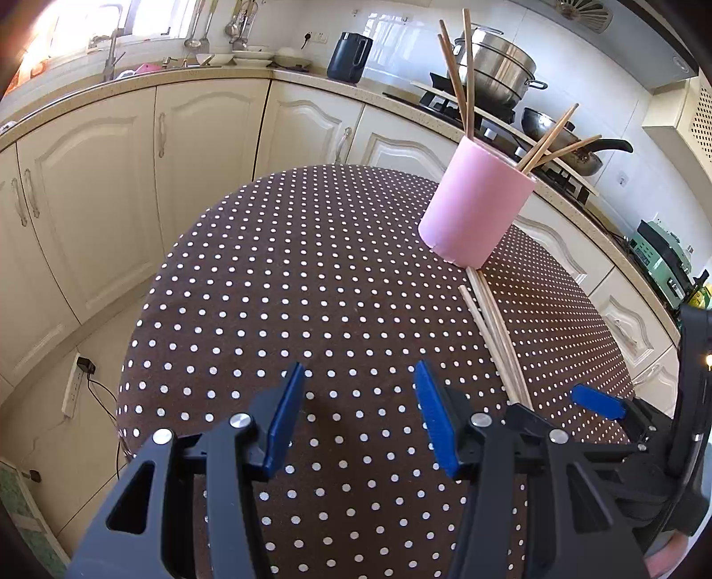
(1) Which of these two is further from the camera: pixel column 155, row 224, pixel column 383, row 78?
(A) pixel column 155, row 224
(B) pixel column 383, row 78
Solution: (B)
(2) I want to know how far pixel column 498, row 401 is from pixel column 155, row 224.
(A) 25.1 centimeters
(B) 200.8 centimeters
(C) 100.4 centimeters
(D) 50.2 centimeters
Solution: (C)
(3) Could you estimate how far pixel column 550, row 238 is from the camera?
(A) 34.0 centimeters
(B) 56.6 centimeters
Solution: (B)
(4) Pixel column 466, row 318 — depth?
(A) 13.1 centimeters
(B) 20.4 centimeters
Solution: (B)
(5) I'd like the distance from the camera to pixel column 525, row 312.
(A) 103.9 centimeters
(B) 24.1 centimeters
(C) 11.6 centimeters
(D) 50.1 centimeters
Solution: (B)
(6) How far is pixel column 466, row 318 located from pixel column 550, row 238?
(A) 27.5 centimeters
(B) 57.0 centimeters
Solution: (B)
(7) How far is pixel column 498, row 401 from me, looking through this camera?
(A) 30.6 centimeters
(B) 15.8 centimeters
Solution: (B)
